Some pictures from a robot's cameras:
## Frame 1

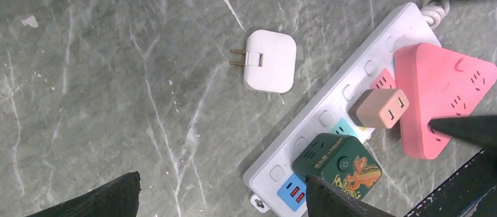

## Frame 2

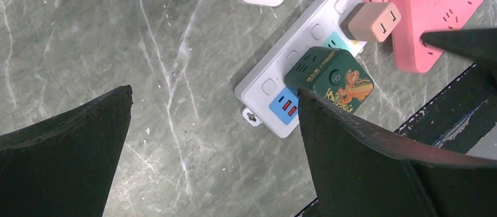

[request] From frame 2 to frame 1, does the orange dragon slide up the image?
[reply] no
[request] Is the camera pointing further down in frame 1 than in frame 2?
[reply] no
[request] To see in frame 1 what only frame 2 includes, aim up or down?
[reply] down
